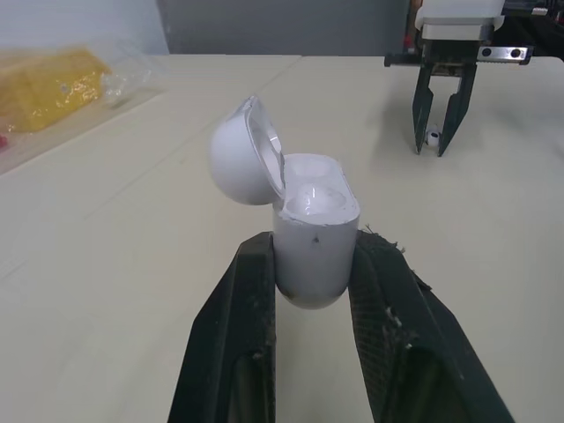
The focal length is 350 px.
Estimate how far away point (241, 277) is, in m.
0.072
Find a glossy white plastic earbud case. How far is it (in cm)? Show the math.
Location: (315, 207)
Edges: (238, 109), (346, 288)
Size in pixels = √((346 − 238)² + (288 − 109)²) = 209 px
True size ≈ 5.0 cm
Depth = focal length × true size ÷ size in pixels = 350 × 5.0 ÷ 209 = 8.4 cm
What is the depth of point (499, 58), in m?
0.272
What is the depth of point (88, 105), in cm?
49.5
